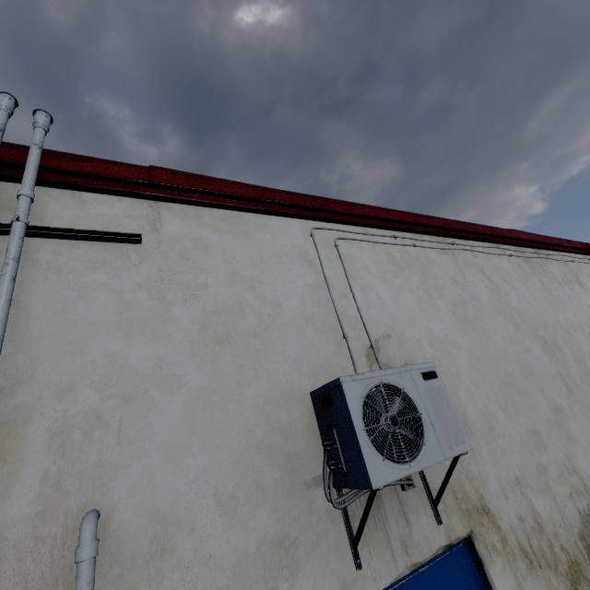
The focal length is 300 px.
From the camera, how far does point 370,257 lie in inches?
115

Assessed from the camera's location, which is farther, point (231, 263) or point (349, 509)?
point (231, 263)

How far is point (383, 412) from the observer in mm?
1674

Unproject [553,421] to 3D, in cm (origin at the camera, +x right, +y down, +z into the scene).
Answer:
(248, 121, 283)

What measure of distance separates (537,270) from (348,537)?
468 cm

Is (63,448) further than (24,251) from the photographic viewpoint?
No

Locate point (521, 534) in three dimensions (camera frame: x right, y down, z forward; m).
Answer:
(1.59, 1.68, 2.08)

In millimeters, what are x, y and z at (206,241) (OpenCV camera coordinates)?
(-669, -406, 2219)

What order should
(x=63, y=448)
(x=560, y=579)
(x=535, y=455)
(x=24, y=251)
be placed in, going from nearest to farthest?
(x=63, y=448), (x=24, y=251), (x=560, y=579), (x=535, y=455)

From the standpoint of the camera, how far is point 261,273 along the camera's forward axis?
2.28 m

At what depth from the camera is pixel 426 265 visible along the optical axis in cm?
326

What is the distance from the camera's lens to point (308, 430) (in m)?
1.83

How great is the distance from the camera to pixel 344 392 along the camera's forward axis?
1.58 m

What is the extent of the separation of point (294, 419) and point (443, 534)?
119 cm

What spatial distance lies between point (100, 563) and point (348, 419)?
122 cm

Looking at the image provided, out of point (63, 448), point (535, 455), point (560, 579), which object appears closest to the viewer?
point (63, 448)

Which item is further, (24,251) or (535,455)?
(535,455)

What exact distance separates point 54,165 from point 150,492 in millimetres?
2054

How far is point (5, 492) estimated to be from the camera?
120 centimetres

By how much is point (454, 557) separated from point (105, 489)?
2.10m

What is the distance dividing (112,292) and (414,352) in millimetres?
2301

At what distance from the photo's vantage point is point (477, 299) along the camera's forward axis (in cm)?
335

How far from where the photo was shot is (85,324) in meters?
1.62
